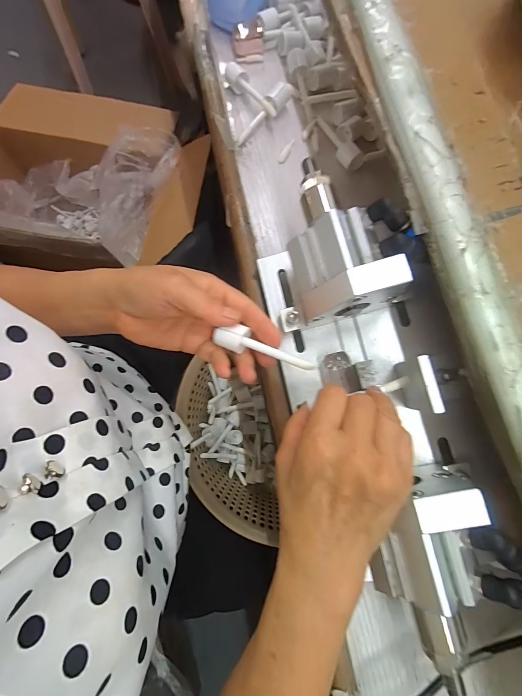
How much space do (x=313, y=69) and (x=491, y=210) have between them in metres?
0.261

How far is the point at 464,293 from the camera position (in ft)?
0.655

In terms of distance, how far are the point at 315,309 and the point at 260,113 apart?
0.810 ft

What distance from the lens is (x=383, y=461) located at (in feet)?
0.580

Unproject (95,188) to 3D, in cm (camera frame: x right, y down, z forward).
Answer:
(-41.9, -40.2, 82.3)

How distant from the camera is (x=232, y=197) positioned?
0.328 metres

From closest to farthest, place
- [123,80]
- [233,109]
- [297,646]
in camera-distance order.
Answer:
[297,646] < [233,109] < [123,80]

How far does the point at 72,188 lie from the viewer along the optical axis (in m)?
0.830

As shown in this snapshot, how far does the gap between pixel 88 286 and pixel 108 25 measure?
1745 mm

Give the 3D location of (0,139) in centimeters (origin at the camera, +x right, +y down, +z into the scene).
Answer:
(-68.4, -54.7, 85.7)

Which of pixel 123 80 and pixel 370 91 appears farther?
pixel 123 80

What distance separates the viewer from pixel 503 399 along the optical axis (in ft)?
0.613

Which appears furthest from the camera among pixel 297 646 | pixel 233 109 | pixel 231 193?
pixel 233 109

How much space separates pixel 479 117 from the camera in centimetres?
23.3

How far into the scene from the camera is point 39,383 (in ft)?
0.632

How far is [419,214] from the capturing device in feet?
0.713

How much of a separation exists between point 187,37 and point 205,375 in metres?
0.422

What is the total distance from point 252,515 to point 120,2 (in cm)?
203.5

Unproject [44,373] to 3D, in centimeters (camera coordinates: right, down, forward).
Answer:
(-13.1, 1.5, 19.7)

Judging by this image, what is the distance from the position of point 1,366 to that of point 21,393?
0.019m

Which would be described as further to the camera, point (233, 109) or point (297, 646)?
point (233, 109)

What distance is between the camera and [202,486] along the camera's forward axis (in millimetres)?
429
